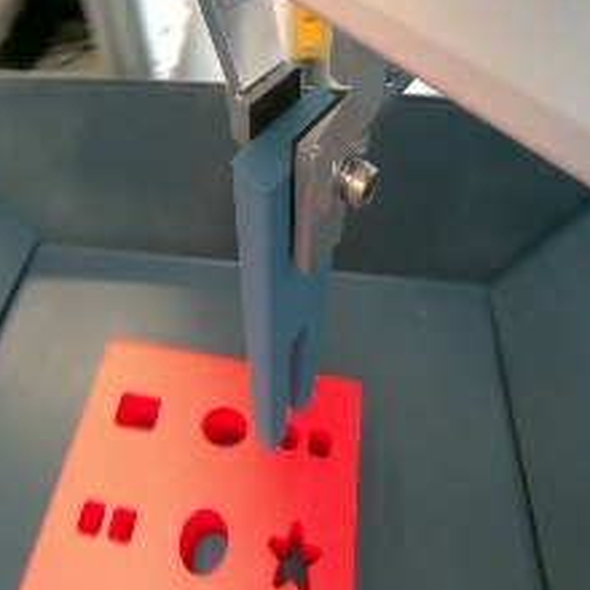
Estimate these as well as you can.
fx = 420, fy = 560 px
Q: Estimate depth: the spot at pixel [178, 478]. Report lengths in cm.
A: 31.4 centimetres
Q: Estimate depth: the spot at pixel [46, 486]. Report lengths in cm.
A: 35.4 centimetres
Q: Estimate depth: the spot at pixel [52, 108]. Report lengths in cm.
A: 41.1 centimetres
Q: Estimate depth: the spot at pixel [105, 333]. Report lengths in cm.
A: 43.4 centimetres
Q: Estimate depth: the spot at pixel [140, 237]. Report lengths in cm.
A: 47.9 centimetres
